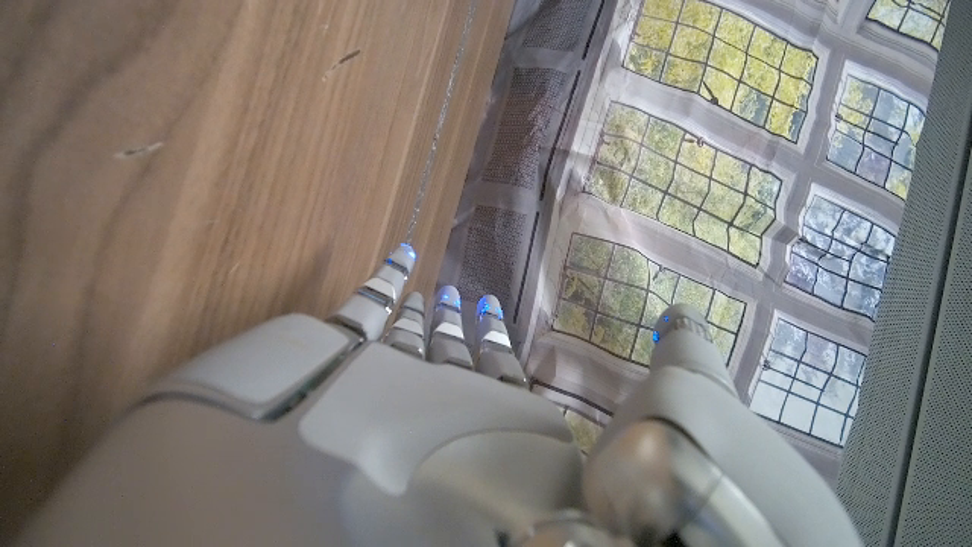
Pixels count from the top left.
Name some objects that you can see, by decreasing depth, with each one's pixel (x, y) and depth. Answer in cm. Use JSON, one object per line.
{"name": "gray perforated panel", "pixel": [533, 94], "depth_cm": 59.5}
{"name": "gray perforated panel", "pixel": [497, 237], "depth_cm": 59.2}
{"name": "wooden panel", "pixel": [178, 178], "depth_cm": 10.4}

